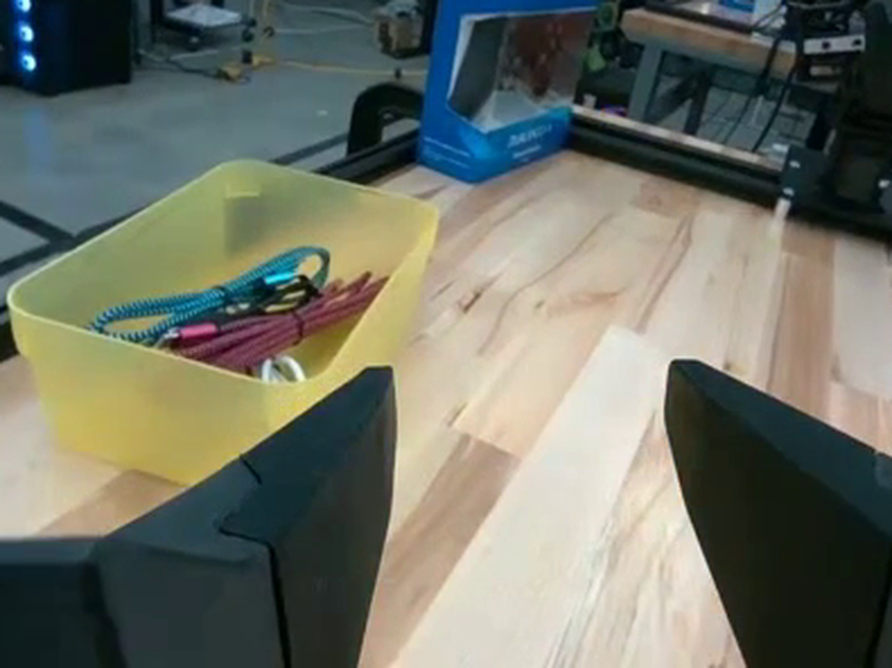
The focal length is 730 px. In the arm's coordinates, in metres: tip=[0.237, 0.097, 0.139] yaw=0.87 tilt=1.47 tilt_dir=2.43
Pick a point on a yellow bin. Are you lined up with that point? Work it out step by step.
Yellow bin: at (147, 409)
Spot straight below the gripper: below the image
Gap right in the image: about -0.107 m
Gap up in the image: about 0.125 m
Image right, in the arm's axes = (cos(yaw), sin(yaw)) = (cos(0.87), sin(0.87)) = (0.645, 0.764)
Image up, in the arm's axes = (-sin(yaw), cos(yaw)) = (-0.764, 0.645)
Move = gap right * image right + gap up * image up = -0.107 * (0.645, 0.764) + 0.125 * (-0.764, 0.645) = (-0.165, -0.001) m
Goal = tip + move = (0.237, 0.097) + (-0.165, -0.001) = (0.072, 0.096) m
Distance to move = sqrt((-0.165)^2 + (-0.001)^2) = 0.165 m
Lined up (within 0.02 m)? 0.165 >= 0.02, so no
